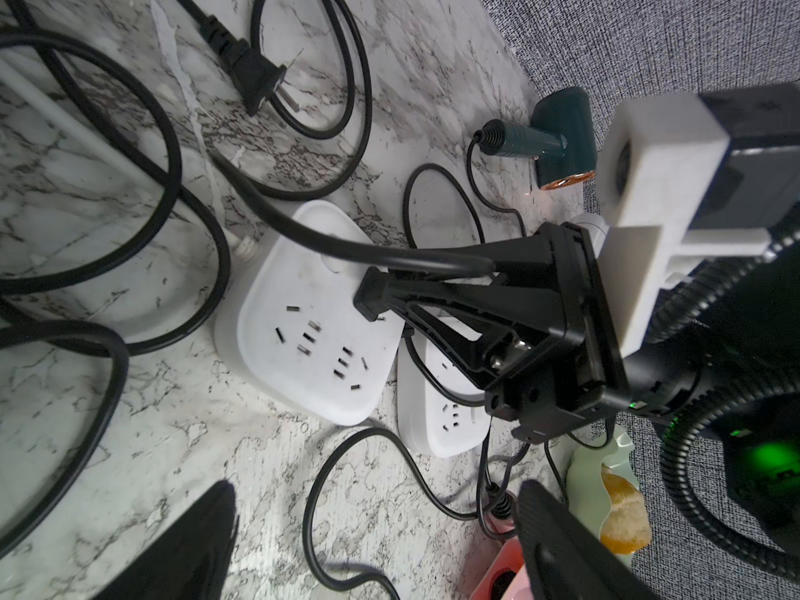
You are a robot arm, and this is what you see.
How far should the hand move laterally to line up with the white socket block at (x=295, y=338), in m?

Looks like 0.035m to the left.

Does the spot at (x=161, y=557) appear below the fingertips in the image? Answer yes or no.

Yes.

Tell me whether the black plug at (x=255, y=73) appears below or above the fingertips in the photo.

In the photo, the black plug at (x=255, y=73) is above the fingertips.

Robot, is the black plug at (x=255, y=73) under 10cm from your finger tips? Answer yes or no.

No.

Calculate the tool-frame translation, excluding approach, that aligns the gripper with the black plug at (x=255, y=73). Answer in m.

The gripper should go 0.058m to the left and 0.109m up.

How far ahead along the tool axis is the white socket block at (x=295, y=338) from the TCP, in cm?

7.0cm ahead.

